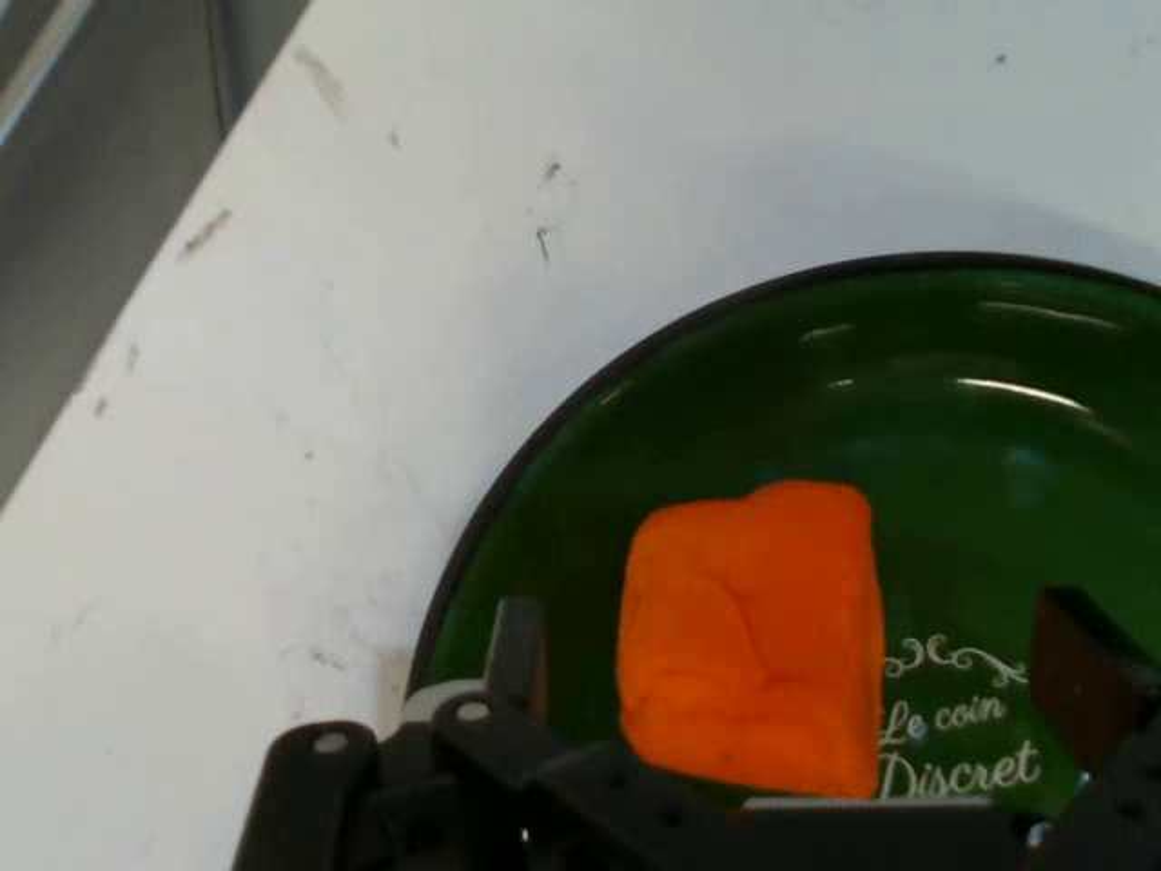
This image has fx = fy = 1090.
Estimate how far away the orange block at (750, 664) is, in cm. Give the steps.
True size ≈ 5.5 cm
Endpoints: (743, 783), (761, 491)
Apparent size = sqrt((761 - 743)^2 + (783 - 491)^2) = 293 px
Distance from the camera = focal length * true size / apparent size = 1090 * 5.5 / 293 = 20.5 cm
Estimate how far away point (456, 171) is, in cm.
30.0
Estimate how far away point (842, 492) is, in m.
0.216
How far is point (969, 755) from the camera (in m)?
0.240
